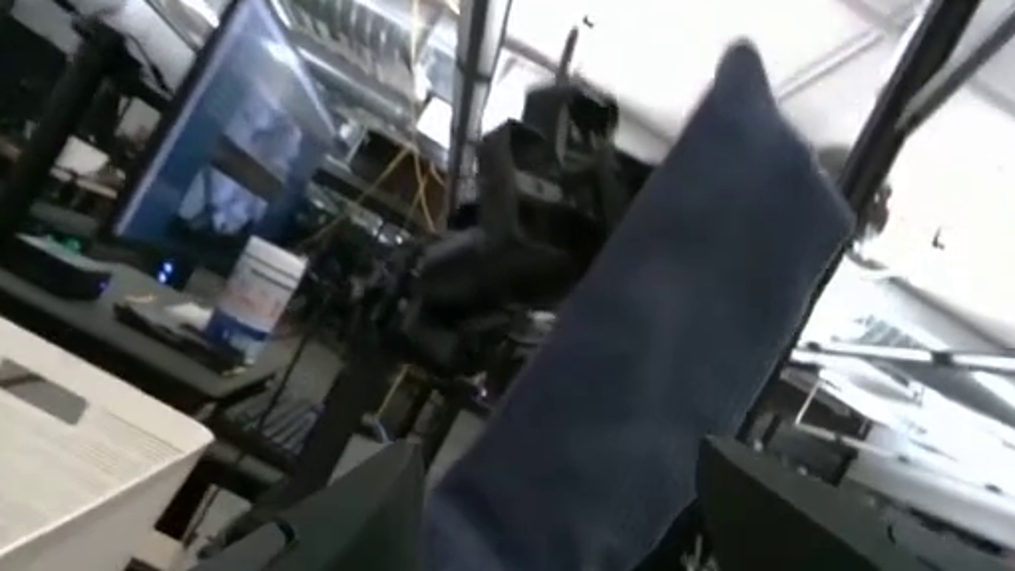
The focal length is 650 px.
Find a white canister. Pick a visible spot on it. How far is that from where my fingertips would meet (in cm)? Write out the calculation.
Where the fingertips would meet: pixel (556, 459), depth ≈ 11.0 cm
White canister: pixel (267, 271), depth ≈ 112.8 cm
Forward = object depth - fingertip depth = 112.8 - 11.0 = 101.8 cm
Right of the fingertips ≈ -41.1 cm
Down from the fingertips ≈ -15.1 cm
Distance = √(forward² + right² + down²) = √(101.8² + (-41.1)² + (-15.1)²) = 110.8 cm
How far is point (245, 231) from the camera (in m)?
1.285
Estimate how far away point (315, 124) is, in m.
1.359
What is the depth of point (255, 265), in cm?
112.5
